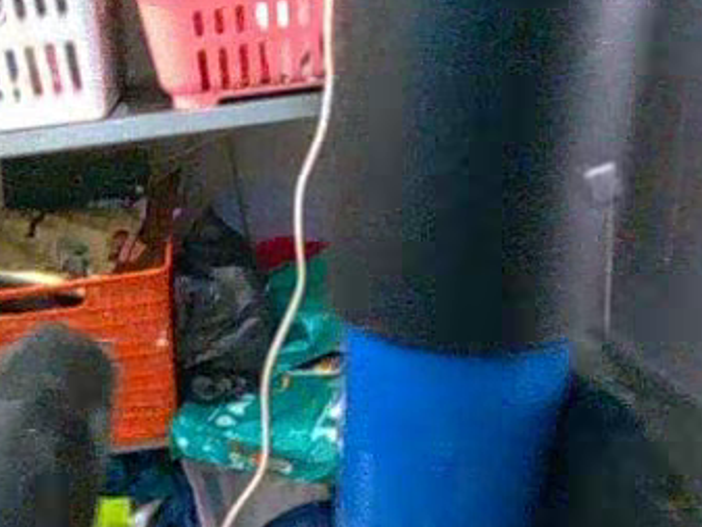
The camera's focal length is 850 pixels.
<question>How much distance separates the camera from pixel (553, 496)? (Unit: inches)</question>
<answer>3.3 in.</answer>
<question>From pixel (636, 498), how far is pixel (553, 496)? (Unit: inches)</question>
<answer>0.5 in.</answer>
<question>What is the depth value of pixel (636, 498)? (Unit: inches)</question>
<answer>2.8 in.</answer>
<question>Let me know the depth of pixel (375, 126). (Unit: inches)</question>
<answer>2.8 in.</answer>
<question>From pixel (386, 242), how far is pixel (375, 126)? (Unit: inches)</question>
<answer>0.4 in.</answer>
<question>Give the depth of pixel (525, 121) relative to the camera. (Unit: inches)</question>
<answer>2.6 in.</answer>
